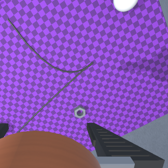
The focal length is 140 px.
the point at [124, 13] depth (centimetres):
32.9
the nut @ [81, 114] depth from viewpoint (centimetres):
35.7
measured depth of the point at [122, 14] (centimetres):
32.9
distance between the nut @ [81, 114] and the point at [102, 94] (centimetres):
7.1
distance camera to the point at [102, 94] (centimetres):
36.4
point-to-point distance the point at [101, 52]–the point at [3, 95] (centimetres):
24.7
lens-to-point at [101, 52] distance (centimetres):
33.8
the point at [71, 56] distance from viewpoint (centimetres):
32.6
